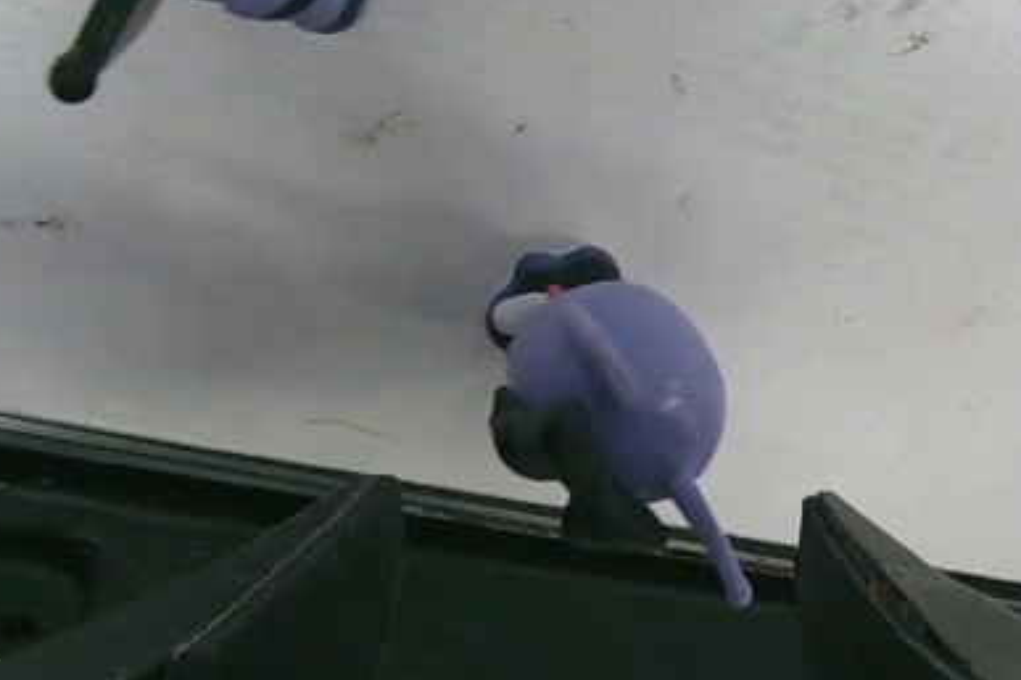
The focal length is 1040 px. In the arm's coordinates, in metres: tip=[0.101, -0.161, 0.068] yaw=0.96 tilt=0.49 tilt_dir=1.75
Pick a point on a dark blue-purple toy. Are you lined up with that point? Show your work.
Dark blue-purple toy: at (613, 407)
Going straight down, the gripper lands at: (588, 491)
Gap right in the image ~ 0.004 m
Gap up in the image ~ 0.011 m
Image right, in the arm's axes = (cos(yaw), sin(yaw)) = (cos(0.96), sin(0.96)) = (0.574, 0.819)
Image up, in the arm's axes = (-sin(yaw), cos(yaw)) = (-0.819, 0.574)
Move = gap right * image right + gap up * image up = 0.004 * (0.574, 0.819) + 0.011 * (-0.819, 0.574) = (-0.007, 0.010) m
New position = tip + move = (0.101, -0.161) + (-0.007, 0.010) = (0.094, -0.151) m
Distance to move = sqrt((-0.007)**2 + 0.010**2) = 0.012 m
Lined up (within 0.02 m)? 0.012 < 0.02, so yes
